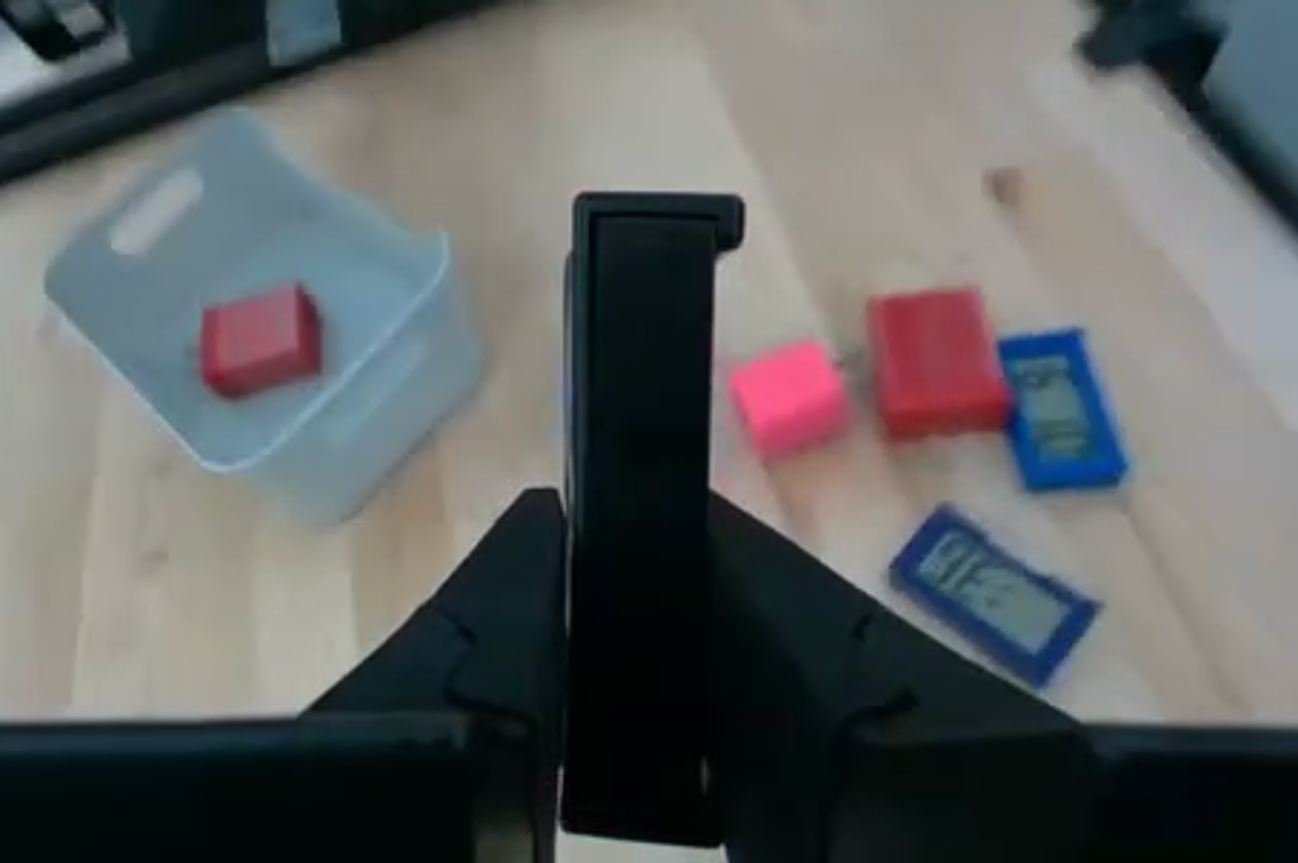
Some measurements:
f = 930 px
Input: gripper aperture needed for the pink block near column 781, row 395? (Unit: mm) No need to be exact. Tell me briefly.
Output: Roughly 44 millimeters.
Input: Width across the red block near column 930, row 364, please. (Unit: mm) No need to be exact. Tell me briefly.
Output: 46 millimeters wide.
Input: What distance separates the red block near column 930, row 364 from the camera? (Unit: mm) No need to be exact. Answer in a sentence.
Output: It's about 362 millimeters away.
